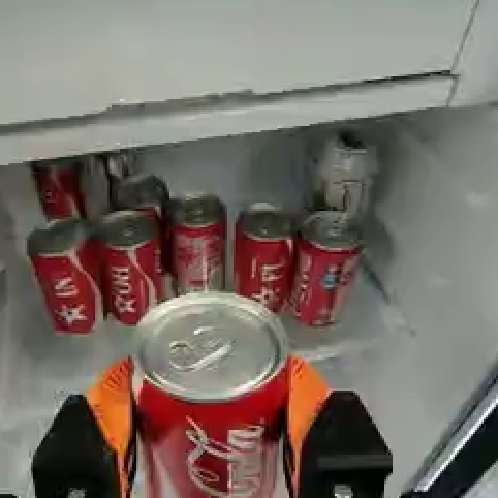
Which half of the photo would a careless crop have to discard to lose the red soda can at (331, 232), right or left?
Right.
A rope from the camera is just long enough to reach the red-and-silver metal drink can at (211, 350). Would it reach the red soda can at (331, 232) too?
No.
A mislabeled point sits on the red soda can at (331, 232) although it was supposed to mark the red-and-silver metal drink can at (211, 350). Is the mistake an offset to the left or right?
Right.
